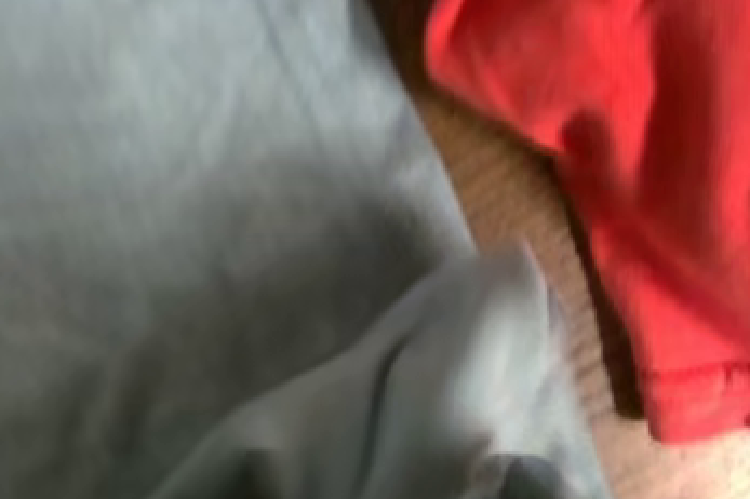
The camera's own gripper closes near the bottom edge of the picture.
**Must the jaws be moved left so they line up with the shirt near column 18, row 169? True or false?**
True.

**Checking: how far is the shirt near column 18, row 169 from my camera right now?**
141 mm.

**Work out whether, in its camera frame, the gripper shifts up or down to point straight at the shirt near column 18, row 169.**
Up.

